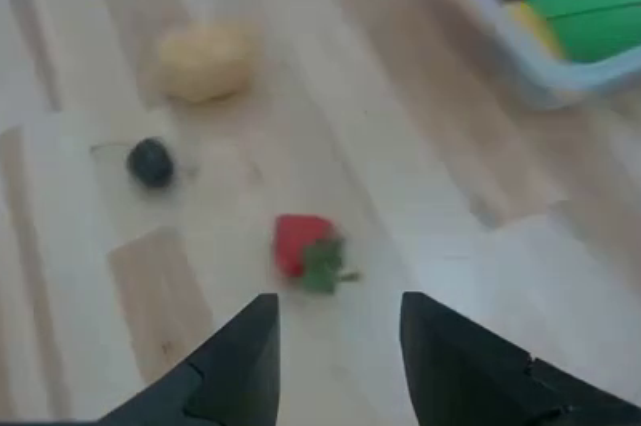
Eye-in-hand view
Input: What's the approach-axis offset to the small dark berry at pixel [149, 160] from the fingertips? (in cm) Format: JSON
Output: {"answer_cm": 16.4}
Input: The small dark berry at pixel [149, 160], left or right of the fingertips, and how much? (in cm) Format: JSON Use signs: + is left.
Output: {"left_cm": 8.3}
